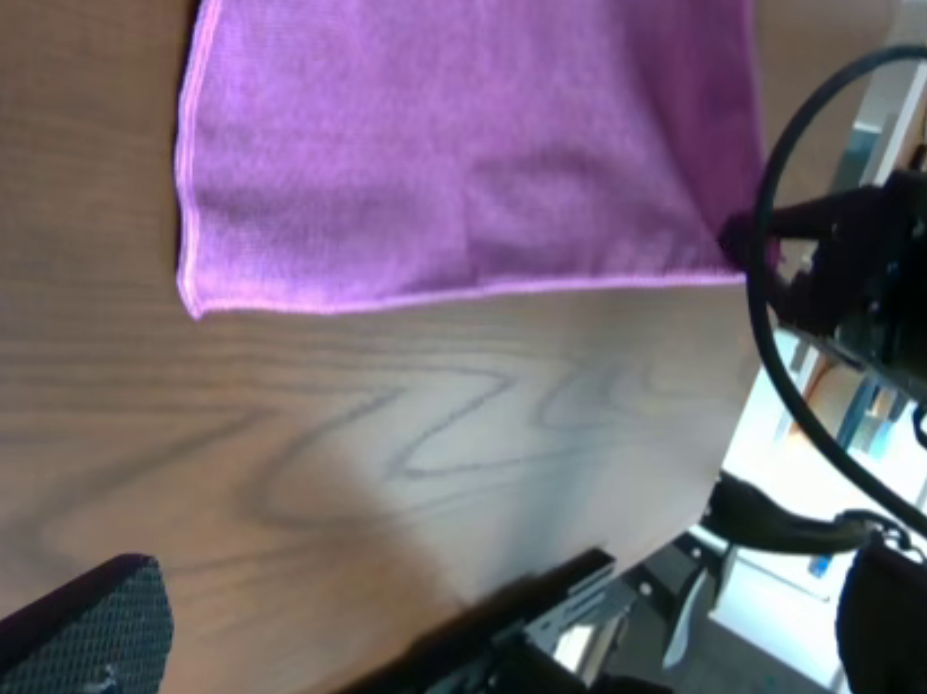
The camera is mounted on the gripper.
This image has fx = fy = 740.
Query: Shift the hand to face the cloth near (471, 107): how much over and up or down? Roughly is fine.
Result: 1 cm to the left; 1 cm up
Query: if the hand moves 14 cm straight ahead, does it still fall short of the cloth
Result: Yes
